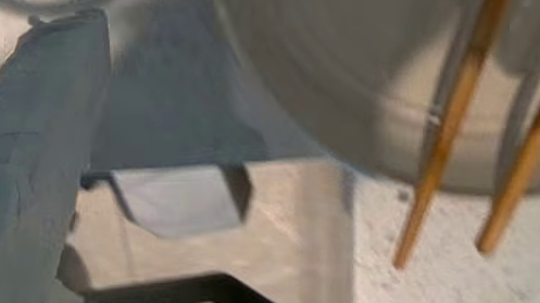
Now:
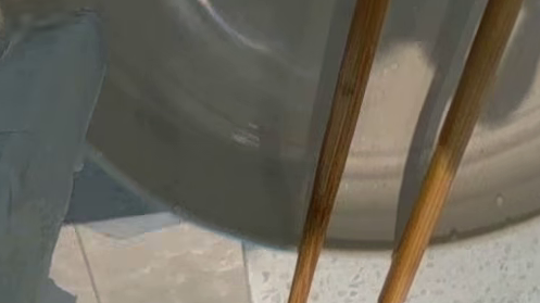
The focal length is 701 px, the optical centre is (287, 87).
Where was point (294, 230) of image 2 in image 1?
[412, 176]
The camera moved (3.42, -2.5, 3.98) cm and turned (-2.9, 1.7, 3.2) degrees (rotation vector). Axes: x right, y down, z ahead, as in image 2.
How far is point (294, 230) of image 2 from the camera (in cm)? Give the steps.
In image 1: (412, 176)
Lens distortion: small
Corrected for the turn = (412, 176) rotated by (2.9, -1.7, -3.2) degrees = (394, 133)
Shift in x = 394 - 294 = 100 px
Pixels from centre = 394 - 287 = 107 px
Depth = (focal length * move right - pixels from centre * move ahead) / shift = (701 * 3.42 - 107 * 3.98) / 100 = (2397.42 - 425.86) / 100 = 1971.56 / 100 = 19.7 cm
